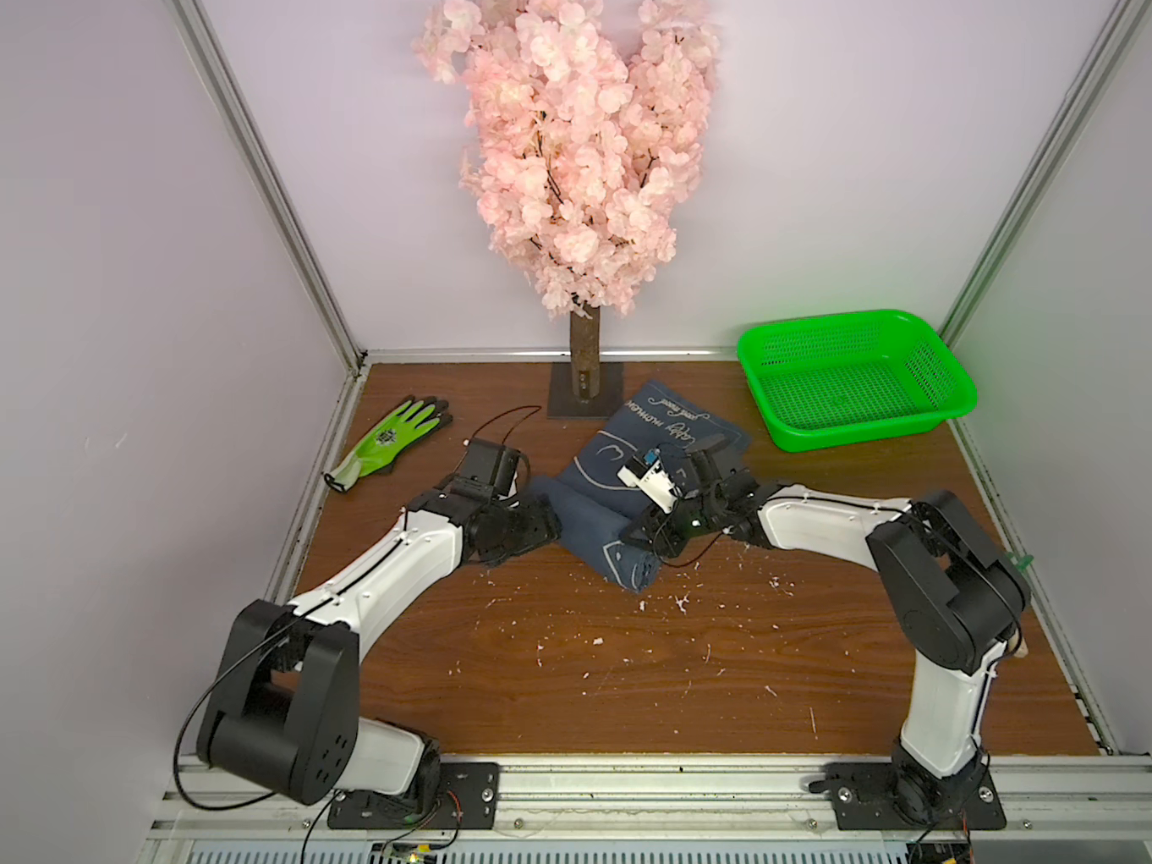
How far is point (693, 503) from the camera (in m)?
0.825
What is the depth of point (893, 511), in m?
0.562
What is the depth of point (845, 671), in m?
0.852
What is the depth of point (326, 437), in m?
1.177
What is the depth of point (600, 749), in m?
0.789
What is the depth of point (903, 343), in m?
1.172
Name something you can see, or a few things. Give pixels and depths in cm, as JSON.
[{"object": "green black work glove", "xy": [419, 416], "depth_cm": 111.5}, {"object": "green plastic basket", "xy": [858, 377], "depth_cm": 118.9}, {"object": "aluminium front rail", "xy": [763, 800], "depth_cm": 76.0}]
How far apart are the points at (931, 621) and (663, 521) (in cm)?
37.1
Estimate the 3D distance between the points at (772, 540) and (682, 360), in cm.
60.3
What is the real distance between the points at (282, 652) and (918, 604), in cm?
51.2
